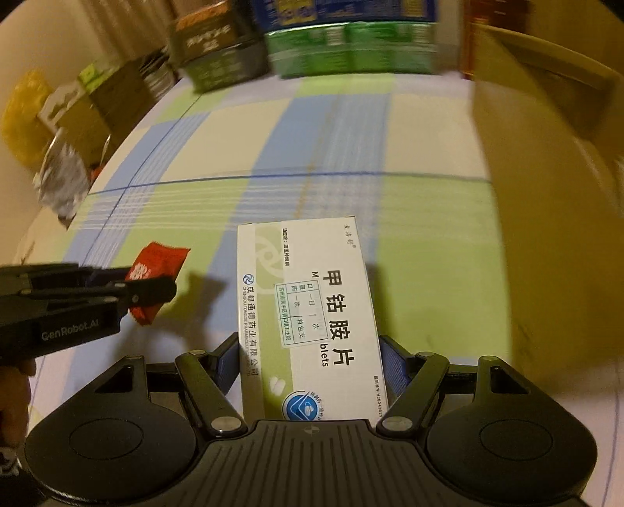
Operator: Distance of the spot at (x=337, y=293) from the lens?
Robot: Approximately 5.5 in
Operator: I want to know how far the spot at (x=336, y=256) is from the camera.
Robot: Approximately 5.8 in
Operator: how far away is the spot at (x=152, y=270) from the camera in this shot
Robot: Approximately 7.3 in
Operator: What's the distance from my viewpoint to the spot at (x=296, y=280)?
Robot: Approximately 5.6 in
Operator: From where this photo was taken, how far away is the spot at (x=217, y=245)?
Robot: Approximately 10.5 in
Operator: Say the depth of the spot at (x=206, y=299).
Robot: Approximately 9.4 in
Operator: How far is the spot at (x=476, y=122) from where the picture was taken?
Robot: Approximately 10.4 in
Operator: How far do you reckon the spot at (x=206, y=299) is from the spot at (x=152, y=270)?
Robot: Approximately 2.4 in
